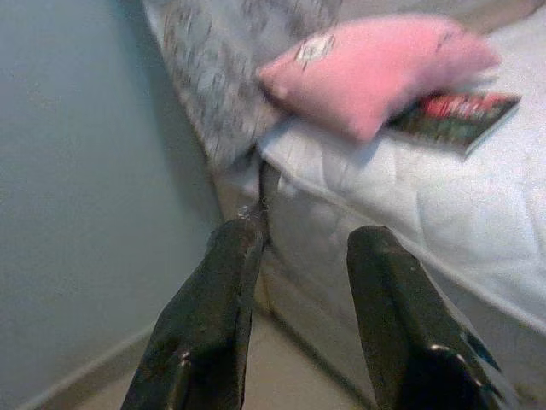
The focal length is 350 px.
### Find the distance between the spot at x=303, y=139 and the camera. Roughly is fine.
About 0.60 meters.

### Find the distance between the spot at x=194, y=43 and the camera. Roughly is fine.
About 0.59 meters.

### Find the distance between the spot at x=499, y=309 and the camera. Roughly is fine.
About 0.38 meters.

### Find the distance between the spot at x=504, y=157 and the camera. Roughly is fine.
About 0.45 meters.

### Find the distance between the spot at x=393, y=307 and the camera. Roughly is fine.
About 0.07 meters.

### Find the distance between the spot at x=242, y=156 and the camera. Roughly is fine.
About 0.67 meters.

